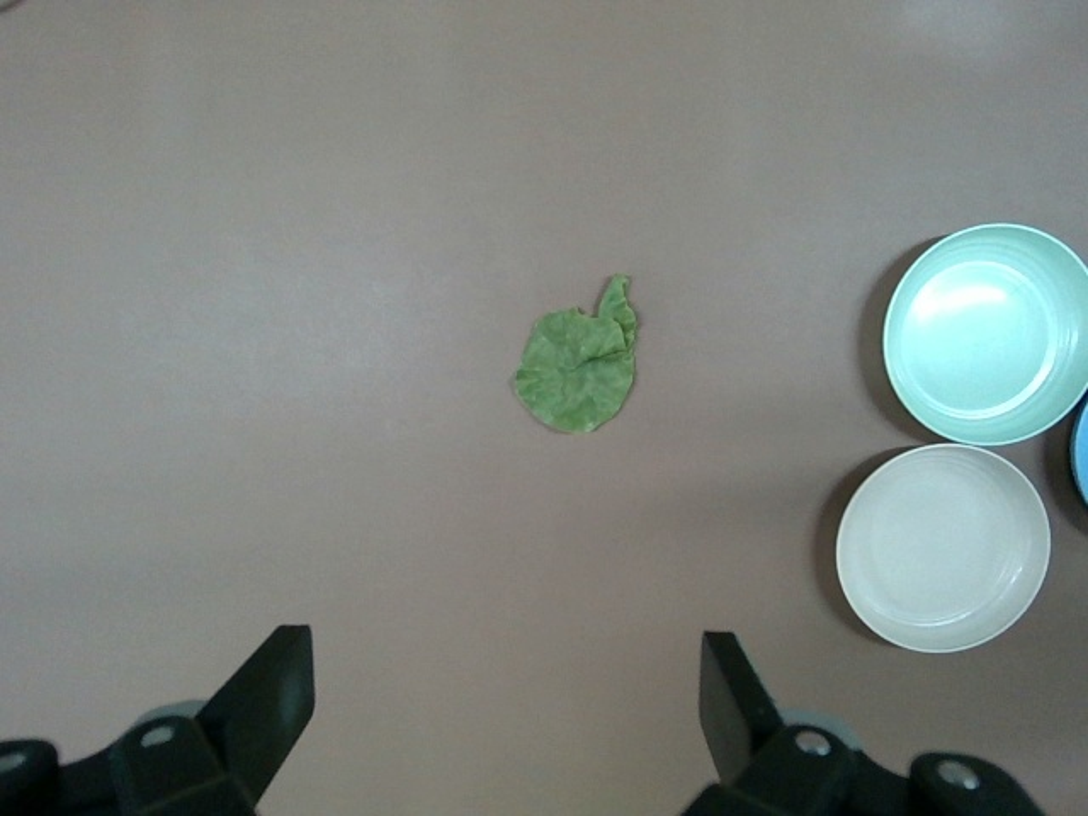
Can you estimate how wide the crinkled green lettuce actually is? roughly 10.1 cm
What's the minimum gripper opening that fits around the beige plate at <944, 546>? roughly 19.7 cm
what depth is the pale mint-green plate at <986, 332> at roughly 60.6 cm
